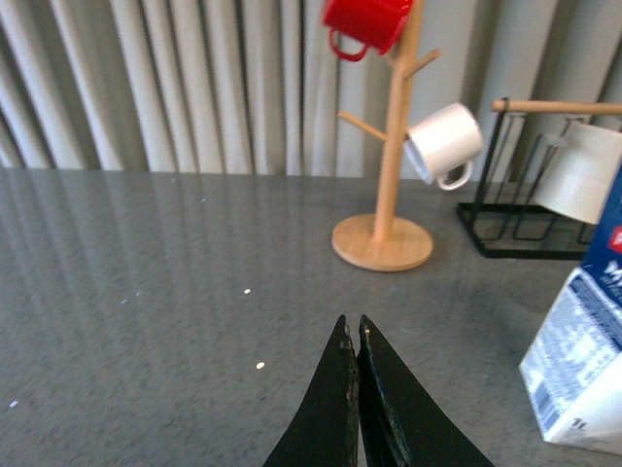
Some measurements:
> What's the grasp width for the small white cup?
87 millimetres.
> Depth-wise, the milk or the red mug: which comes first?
The milk.
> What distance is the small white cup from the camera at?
414 millimetres.
